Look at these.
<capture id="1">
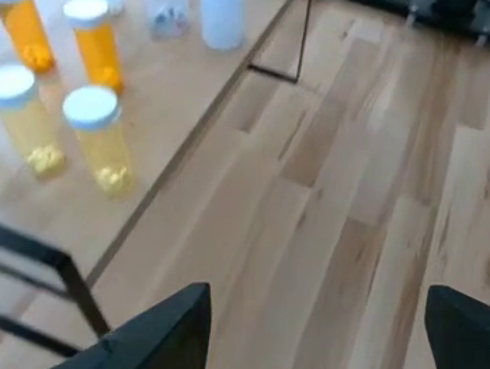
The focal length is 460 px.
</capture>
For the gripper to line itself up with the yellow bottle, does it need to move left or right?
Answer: left
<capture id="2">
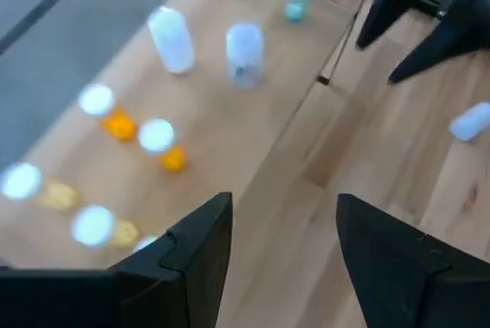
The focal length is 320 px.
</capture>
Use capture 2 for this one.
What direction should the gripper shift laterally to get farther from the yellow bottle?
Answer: right
